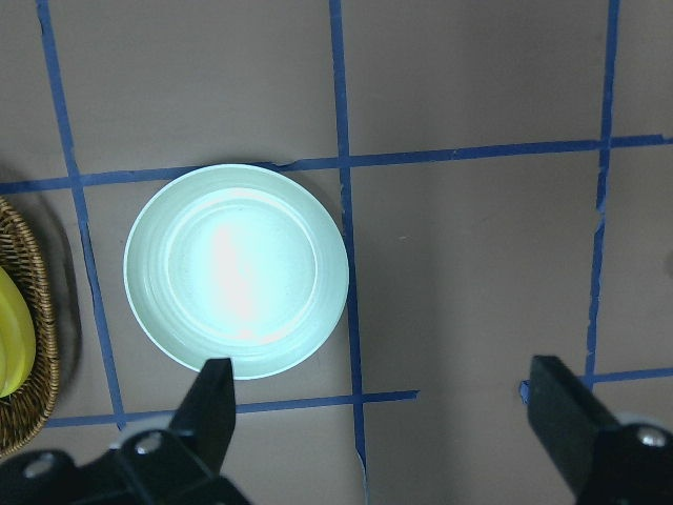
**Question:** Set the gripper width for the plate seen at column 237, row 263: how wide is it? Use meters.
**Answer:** about 0.197 m

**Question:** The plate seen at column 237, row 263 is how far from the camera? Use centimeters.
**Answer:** about 45.2 cm

